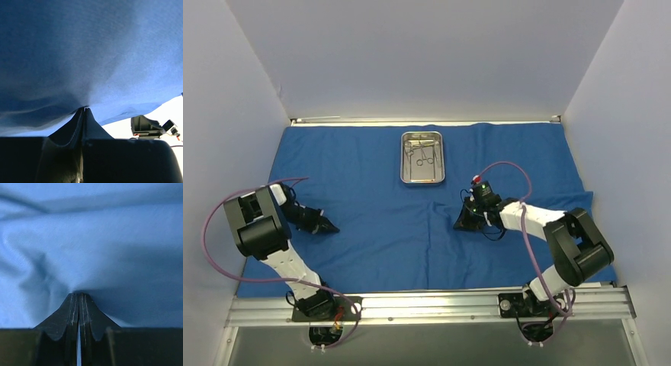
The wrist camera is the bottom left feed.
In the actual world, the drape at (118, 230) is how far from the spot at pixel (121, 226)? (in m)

That's roughly 0.003 meters.

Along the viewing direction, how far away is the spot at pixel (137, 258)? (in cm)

12.1 centimeters from the camera.

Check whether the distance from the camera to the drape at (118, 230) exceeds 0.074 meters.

Yes.

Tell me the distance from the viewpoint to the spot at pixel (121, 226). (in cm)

Maybe 11.7 centimeters.

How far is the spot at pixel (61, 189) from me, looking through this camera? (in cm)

The camera is 11.3 centimeters from the spot at pixel (61, 189).

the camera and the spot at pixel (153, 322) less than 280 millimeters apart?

Yes.

